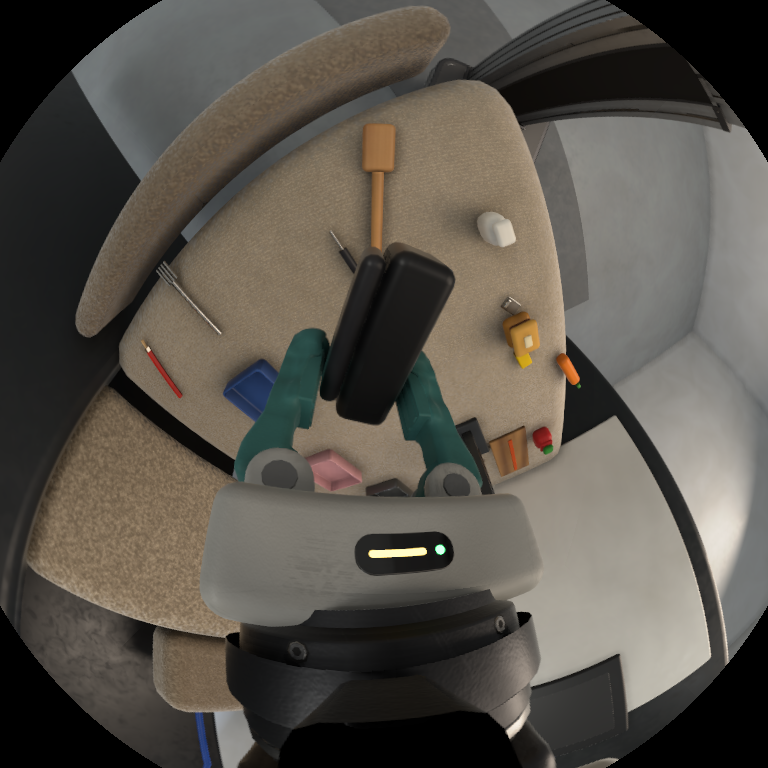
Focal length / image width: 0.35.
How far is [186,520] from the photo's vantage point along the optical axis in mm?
370

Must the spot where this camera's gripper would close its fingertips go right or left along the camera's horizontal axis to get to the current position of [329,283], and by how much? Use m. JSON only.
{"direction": "left", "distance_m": 0.053}

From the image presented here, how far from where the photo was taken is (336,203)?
0.231m

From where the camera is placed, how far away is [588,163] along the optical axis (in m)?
0.664

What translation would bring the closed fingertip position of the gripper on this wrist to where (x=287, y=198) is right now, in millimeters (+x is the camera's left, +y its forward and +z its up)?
(90, 98, 182)

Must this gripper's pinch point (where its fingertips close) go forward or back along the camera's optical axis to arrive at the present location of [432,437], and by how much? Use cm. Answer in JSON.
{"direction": "back", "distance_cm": 3.0}

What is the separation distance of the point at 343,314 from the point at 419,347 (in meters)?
0.028

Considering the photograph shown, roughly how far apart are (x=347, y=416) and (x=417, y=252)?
0.216ft

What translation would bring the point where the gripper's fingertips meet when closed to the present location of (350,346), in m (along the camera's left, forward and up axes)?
(0.000, -0.032, 0.001)

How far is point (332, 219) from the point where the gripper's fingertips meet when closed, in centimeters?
20.7

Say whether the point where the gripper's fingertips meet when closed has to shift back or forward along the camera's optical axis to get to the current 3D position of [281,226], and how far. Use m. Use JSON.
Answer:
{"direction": "forward", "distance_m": 0.117}

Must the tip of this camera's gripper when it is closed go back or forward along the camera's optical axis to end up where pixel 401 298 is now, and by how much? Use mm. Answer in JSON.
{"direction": "back", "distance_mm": 45}

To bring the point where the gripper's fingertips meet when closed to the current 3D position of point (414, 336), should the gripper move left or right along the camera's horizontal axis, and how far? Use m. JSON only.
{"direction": "right", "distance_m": 0.021}

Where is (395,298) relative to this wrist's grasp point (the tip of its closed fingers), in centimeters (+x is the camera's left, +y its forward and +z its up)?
(-1.4, -4.5, 1.4)

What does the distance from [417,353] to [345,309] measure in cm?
2.8

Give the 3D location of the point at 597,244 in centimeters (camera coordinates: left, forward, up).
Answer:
(-111.9, 94.8, 73.1)

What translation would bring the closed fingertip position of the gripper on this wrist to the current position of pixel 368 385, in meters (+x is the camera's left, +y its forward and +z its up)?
(-0.005, -0.026, -0.012)

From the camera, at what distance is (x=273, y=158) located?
66.9cm

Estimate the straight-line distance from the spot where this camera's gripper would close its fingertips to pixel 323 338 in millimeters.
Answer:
22

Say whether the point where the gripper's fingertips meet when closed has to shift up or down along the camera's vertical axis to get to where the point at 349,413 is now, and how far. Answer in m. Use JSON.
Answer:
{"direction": "down", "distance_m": 0.023}
